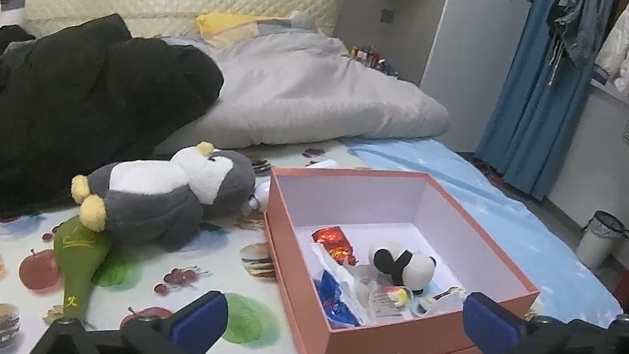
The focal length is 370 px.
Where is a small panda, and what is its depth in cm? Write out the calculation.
Pixel: (412, 270)
Opposite edges: (393, 283), (406, 250)
Size in pixels = √((406 − 393)² + (283 − 250)²) = 35 px
Real size ≈ 5.5 cm
Distance = focal length × real size ÷ size in pixels = 370 × 5.5 ÷ 35 = 58.1 cm
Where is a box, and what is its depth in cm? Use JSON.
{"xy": [401, 207], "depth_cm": 74.8}
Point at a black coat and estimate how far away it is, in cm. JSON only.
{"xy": [68, 103], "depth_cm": 55.6}
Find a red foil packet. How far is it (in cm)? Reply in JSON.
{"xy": [331, 239], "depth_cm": 65.3}
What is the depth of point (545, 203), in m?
2.369
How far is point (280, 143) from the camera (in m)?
0.900
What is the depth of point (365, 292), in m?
0.486
